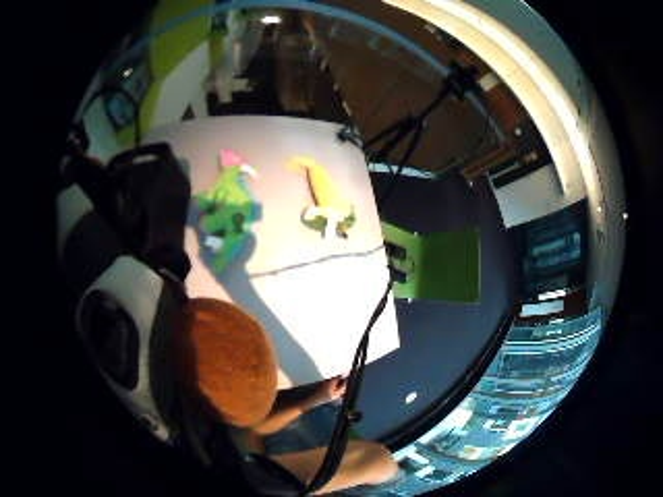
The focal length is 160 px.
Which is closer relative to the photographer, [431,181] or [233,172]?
[233,172]

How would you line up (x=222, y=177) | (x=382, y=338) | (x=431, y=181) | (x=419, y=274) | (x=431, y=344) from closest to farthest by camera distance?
(x=222, y=177) → (x=382, y=338) → (x=419, y=274) → (x=431, y=344) → (x=431, y=181)

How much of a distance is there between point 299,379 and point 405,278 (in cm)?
61.7

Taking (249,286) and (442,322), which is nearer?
(249,286)

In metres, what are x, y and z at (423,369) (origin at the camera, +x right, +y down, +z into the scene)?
(0.973, 1.467, 1.257)

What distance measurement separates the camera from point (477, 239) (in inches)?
24.36

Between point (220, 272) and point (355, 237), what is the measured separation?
0.358 m

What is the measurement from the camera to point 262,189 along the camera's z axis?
1.210 feet

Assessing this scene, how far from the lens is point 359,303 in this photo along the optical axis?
0.414 metres

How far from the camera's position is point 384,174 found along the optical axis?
1.575 m

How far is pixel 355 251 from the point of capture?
0.439 m

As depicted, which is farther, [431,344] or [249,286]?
[431,344]

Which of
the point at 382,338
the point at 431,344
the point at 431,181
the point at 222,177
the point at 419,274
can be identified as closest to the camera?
the point at 222,177

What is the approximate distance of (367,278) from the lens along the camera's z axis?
0.437 m

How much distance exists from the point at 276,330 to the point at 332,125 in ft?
2.196

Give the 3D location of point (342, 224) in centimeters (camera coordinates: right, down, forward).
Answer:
(1.6, -3.7, 39.8)

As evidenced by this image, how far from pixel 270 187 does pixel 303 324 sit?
357mm

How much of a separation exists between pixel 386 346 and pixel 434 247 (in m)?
0.661

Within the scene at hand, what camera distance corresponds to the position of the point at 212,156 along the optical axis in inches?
12.65

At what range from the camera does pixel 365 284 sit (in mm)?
431

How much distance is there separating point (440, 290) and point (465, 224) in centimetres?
202.5

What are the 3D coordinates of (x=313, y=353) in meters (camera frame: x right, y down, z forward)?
(-0.058, 0.292, 0.341)

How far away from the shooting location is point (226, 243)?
28.2cm
